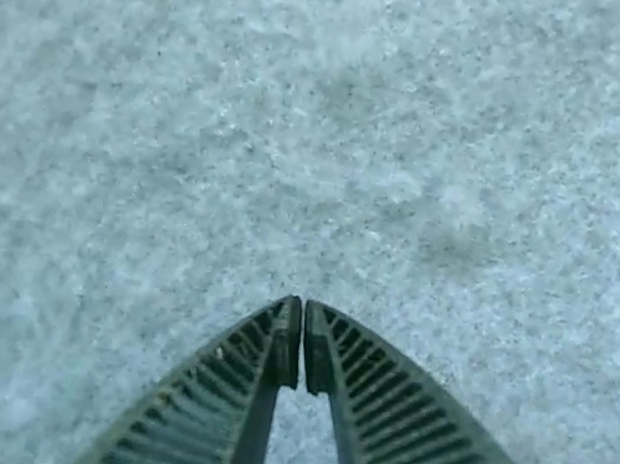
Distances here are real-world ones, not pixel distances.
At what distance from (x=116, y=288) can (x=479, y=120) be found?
112mm

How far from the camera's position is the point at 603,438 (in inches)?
5.28

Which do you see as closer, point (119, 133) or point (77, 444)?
point (77, 444)

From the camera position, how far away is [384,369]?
0.342ft

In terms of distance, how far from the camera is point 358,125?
16.1cm

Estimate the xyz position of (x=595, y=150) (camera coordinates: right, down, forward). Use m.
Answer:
(0.080, -0.023, 0.152)

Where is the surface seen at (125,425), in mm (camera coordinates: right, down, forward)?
(-28, 29, 89)

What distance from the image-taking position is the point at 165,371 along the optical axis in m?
0.150

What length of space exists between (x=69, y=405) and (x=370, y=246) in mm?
89

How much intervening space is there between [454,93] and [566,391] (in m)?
0.086

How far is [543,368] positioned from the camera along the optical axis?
5.48 inches

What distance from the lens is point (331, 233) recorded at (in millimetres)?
154

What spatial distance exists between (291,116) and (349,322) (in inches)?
2.81

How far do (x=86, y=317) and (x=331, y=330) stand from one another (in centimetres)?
7.7

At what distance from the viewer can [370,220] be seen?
15.4 cm

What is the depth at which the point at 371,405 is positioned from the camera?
94 mm

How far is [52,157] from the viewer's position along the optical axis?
6.70 inches

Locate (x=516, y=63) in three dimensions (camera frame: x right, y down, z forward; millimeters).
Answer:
(61, -50, 160)

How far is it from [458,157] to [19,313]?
12.9 centimetres

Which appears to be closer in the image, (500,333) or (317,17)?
(500,333)
